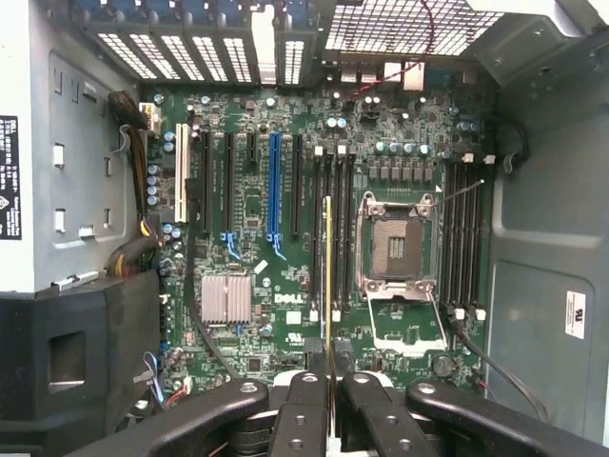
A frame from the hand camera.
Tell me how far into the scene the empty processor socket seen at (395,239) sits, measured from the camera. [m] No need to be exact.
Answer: 0.35 m
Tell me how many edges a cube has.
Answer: A cube has 12 edges.
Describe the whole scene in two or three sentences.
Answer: The camera looks down into an open computer case with a green Dell circuit board inside. The board has several long expansion slots, including a blue one, along with memory slots and a metal-framed socket. A black gripper at the bottom holds a thin, yellowish strip that points up over the board.
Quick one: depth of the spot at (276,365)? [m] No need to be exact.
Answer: 0.36 m
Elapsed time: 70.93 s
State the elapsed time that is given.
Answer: 70.93 s
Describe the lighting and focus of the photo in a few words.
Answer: Brightly lit and mostly sharp
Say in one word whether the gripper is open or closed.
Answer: Closed
